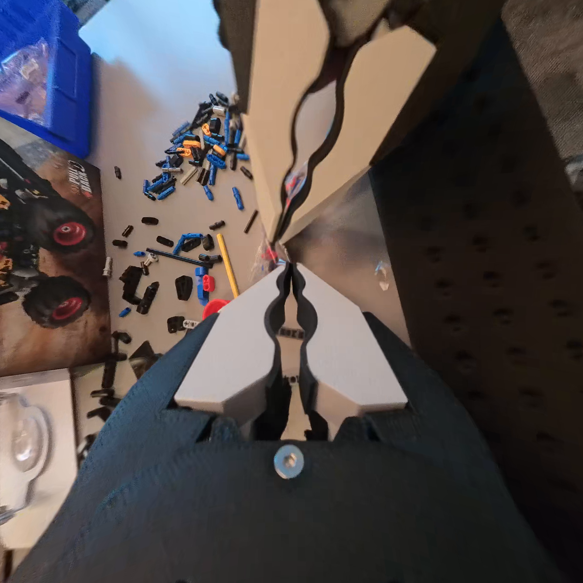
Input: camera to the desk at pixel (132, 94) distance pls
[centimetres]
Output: 32.6 cm.
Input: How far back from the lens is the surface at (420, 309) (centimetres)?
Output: 15.6 cm.
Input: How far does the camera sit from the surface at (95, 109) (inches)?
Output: 14.0 in.
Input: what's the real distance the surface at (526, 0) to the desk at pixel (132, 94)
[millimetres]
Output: 1291 mm.
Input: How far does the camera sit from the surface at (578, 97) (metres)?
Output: 0.739 m.
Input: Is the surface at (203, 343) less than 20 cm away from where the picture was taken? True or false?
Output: True.
